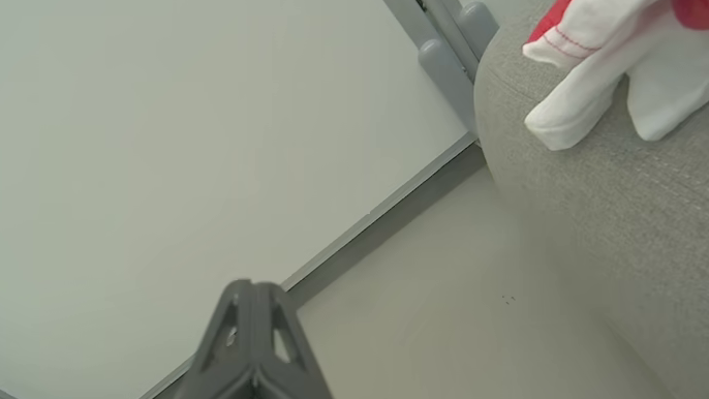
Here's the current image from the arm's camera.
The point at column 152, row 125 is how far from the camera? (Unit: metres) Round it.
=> About 0.71 metres.
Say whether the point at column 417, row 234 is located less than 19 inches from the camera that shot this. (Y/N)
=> N.
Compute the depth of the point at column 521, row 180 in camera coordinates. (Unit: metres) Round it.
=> About 0.41 metres.
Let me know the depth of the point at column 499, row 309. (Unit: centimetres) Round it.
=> About 68 centimetres.
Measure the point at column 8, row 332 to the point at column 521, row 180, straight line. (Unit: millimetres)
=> About 849 millimetres.
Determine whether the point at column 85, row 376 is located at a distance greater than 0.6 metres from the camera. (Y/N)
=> Y.
